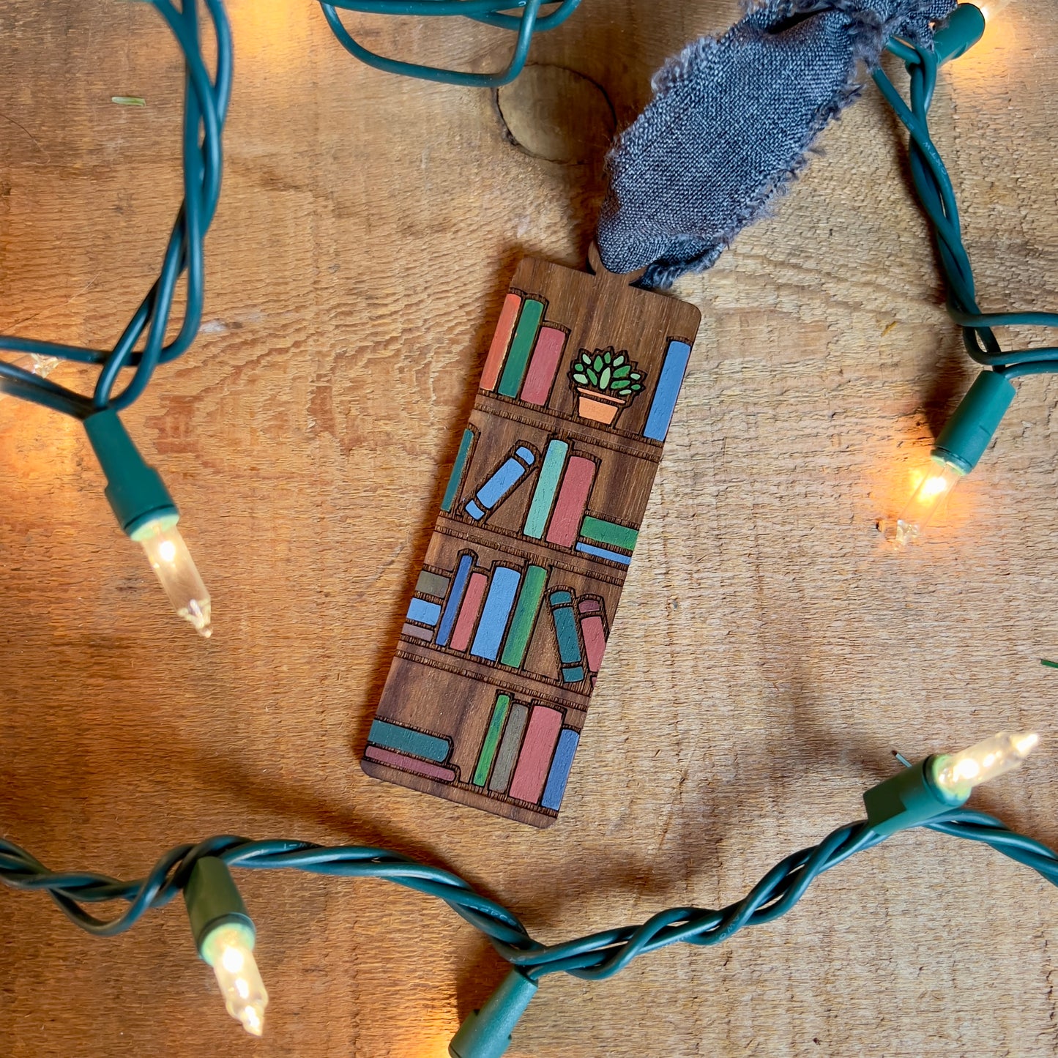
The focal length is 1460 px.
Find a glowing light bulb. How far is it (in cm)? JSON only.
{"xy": [177, 572], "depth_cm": 26.6}
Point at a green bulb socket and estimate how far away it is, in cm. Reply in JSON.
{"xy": [129, 477], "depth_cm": 24.8}
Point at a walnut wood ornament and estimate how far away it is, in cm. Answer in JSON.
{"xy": [532, 543], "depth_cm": 31.4}
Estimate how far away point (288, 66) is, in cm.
32.4
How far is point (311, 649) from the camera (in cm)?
31.3
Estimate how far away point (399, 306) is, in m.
0.319
